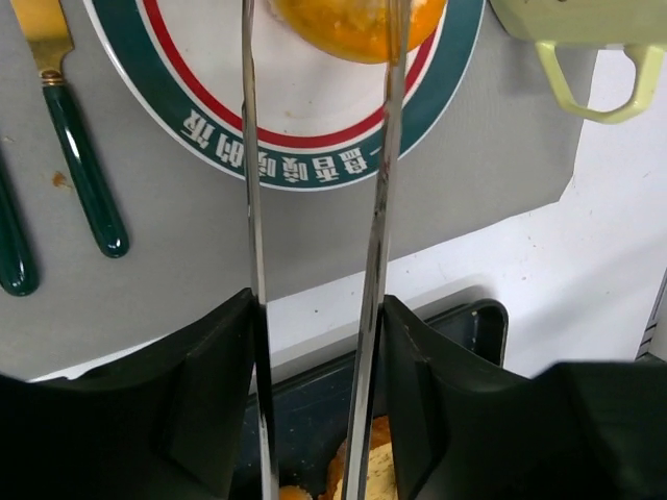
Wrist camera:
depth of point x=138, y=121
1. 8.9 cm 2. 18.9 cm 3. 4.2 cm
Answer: 2.
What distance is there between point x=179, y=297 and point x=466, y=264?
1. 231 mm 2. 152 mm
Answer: 1.
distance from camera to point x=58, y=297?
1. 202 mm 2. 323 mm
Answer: 1.
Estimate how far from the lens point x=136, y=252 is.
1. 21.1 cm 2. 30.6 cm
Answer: 1.
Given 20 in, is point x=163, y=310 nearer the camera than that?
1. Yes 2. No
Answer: 1.
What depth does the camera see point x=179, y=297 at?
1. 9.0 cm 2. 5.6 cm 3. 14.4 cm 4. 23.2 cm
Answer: 4.
